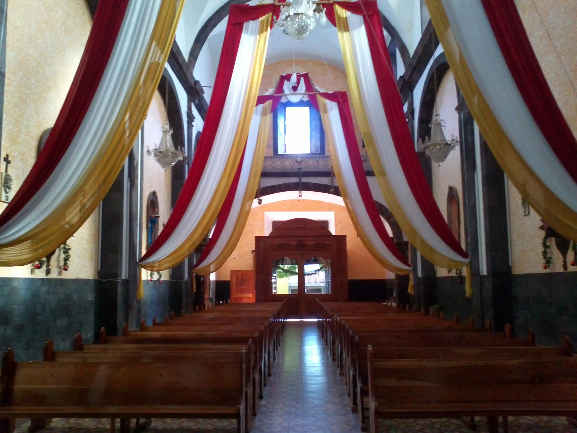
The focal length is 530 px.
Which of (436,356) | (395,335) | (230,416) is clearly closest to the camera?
(230,416)

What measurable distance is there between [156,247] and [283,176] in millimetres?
9799

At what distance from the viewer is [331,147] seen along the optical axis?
945 cm

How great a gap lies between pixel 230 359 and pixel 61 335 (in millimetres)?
4127

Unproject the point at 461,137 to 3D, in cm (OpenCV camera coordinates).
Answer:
(315, -144, 971)

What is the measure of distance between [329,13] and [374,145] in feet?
6.57

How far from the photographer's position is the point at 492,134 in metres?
4.10

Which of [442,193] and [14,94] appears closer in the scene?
[14,94]

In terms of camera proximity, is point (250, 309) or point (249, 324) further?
point (250, 309)

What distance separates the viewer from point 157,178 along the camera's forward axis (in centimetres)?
1159

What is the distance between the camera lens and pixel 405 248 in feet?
51.2

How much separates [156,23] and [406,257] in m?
12.4

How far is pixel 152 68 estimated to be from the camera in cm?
457

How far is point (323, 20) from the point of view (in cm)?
708

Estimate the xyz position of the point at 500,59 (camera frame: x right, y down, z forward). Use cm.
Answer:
(164, -121, 411)

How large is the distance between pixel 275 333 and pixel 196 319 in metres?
1.66

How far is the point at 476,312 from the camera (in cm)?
873

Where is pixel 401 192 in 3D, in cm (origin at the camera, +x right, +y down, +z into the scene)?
(146, -31, 690)

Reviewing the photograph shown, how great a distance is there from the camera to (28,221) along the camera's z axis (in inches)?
153

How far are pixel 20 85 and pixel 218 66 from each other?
235 centimetres

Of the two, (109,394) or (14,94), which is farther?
(14,94)

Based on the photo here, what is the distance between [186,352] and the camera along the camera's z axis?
4.47 metres

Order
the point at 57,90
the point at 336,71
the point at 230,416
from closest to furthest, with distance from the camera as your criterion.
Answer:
the point at 230,416 < the point at 57,90 < the point at 336,71
